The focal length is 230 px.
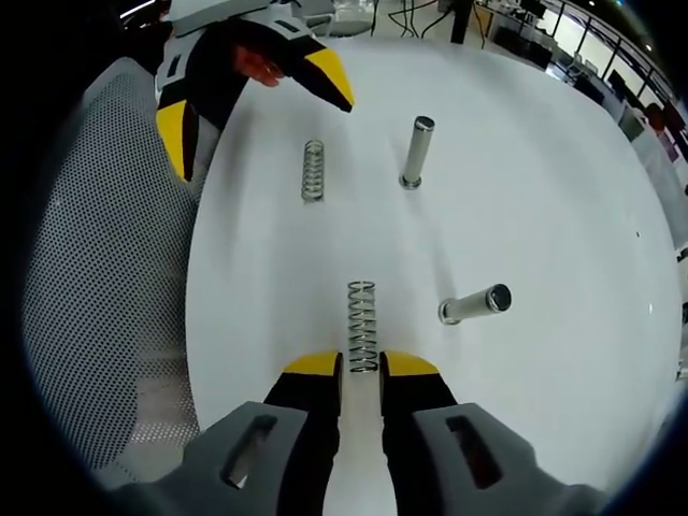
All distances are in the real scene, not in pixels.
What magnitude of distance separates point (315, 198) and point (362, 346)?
0.346ft

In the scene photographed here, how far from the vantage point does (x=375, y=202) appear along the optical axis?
15.7 cm

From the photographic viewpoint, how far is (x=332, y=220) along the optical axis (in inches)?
6.06

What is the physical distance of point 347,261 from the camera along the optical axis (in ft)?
0.470

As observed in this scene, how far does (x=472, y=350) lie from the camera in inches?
4.67

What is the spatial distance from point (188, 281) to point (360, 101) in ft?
0.779

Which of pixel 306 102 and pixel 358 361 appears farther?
pixel 306 102

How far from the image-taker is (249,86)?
0.802 ft

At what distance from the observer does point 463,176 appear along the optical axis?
16.3 centimetres

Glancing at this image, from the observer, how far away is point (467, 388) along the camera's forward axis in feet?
0.362

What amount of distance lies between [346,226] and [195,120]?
4.87 inches

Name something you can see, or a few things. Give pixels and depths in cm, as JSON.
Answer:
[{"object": "pins", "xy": [416, 151], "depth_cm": 12.7}]

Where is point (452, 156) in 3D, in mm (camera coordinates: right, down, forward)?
(86, -85, 172)

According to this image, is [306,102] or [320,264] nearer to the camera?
[320,264]

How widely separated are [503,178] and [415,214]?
99 mm

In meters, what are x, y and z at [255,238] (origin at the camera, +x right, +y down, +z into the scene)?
(-0.070, -0.012, 0.153)

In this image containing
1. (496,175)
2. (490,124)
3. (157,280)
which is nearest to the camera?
(157,280)

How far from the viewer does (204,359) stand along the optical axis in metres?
0.123
